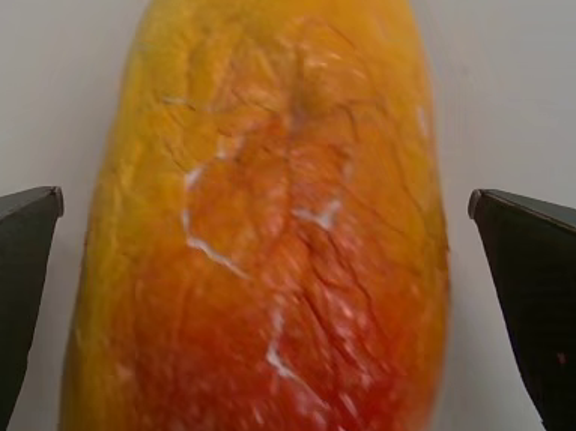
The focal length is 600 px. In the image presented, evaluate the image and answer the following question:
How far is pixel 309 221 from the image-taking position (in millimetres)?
67

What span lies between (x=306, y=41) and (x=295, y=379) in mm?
40

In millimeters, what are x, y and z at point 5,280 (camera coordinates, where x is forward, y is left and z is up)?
(70, 35, -8)

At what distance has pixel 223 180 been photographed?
67 mm

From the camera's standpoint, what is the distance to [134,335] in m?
0.066

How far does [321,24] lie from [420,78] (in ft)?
0.077

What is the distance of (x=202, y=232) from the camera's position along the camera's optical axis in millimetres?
66

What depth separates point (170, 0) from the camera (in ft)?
0.275

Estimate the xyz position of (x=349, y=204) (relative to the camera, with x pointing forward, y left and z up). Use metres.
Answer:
(0.069, -0.007, 0.001)

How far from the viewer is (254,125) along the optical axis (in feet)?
0.229

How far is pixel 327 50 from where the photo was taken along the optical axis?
7.4 cm

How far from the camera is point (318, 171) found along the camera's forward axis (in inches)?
2.73

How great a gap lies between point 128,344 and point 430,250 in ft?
0.128

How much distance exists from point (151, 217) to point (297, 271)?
1.8 centimetres

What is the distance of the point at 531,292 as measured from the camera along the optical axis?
0.282 ft

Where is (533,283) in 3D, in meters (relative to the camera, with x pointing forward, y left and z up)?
(0.085, -0.033, -0.009)

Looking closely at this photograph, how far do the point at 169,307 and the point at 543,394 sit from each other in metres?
0.053

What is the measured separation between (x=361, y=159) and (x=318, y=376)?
25 millimetres
